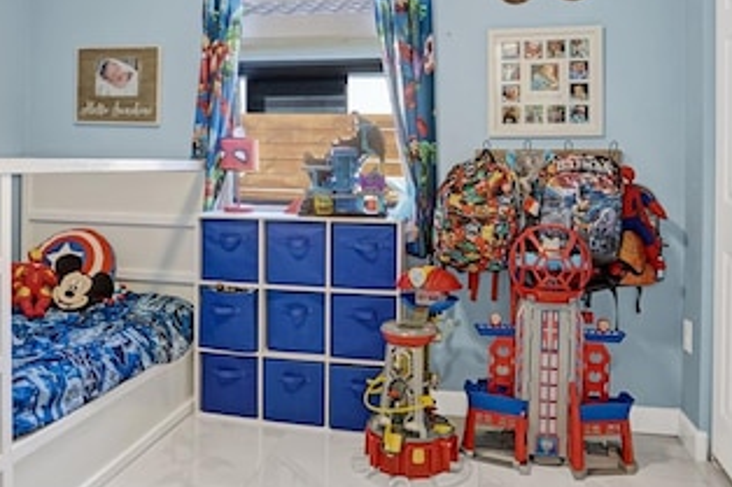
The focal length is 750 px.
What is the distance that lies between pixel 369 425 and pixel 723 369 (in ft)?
4.07

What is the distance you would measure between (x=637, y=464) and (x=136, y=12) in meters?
2.89

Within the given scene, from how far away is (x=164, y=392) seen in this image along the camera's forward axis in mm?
3063

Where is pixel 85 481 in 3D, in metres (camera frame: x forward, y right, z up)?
(2.46, -0.93, -0.77)

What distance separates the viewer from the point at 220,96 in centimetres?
337

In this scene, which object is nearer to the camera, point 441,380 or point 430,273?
point 430,273

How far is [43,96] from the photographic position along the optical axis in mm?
3644

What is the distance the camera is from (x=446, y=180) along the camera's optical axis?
10.4ft

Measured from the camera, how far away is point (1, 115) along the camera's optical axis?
11.3ft

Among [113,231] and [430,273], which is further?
[113,231]

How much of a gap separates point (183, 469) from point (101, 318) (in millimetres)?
694

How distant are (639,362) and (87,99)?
279 cm

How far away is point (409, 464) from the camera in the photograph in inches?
109

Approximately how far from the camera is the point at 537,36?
3.22m

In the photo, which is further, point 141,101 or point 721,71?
point 141,101

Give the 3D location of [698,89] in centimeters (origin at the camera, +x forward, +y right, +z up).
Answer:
(298, 123, 59)

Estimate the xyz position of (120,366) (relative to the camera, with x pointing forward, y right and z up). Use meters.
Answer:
(2.63, -0.88, -0.44)

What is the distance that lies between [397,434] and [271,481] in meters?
0.48

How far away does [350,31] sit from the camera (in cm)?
346

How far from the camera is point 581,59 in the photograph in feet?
10.5

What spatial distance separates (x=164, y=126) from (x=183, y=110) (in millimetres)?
130
